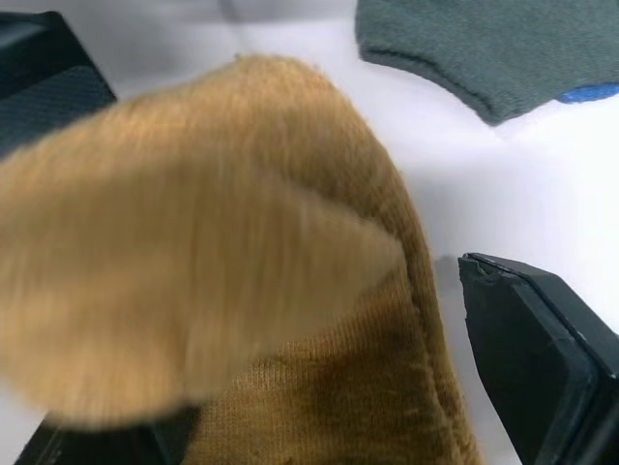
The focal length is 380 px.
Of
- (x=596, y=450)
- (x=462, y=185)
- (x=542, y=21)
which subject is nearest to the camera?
(x=596, y=450)

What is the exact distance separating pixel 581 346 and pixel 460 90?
112 mm

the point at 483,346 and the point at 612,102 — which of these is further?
the point at 612,102

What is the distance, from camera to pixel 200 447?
0.272ft

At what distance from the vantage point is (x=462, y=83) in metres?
0.14

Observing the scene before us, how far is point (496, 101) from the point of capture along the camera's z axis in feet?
0.47

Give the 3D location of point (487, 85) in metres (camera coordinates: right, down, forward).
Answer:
(0.070, -0.056, 0.144)

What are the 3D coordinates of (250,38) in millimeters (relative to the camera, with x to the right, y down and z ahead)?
(-21, -75, 147)

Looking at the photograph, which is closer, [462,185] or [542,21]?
[462,185]

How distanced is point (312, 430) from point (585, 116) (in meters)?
0.15

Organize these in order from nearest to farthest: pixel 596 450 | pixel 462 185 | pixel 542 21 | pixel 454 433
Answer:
pixel 596 450
pixel 454 433
pixel 462 185
pixel 542 21

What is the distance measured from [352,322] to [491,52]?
0.13 meters

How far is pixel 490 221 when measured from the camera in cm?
12.1

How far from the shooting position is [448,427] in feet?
0.25

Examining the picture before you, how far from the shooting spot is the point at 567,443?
60 mm

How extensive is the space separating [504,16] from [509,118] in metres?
0.05

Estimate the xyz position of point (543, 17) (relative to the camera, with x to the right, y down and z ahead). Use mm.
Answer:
(101, -91, 160)

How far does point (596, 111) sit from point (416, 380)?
0.462ft

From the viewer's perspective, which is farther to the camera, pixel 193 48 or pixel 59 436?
pixel 193 48

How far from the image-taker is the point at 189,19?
148mm

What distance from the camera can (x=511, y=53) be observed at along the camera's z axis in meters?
0.15

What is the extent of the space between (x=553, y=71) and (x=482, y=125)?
41 mm

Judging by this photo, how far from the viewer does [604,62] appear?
155 mm
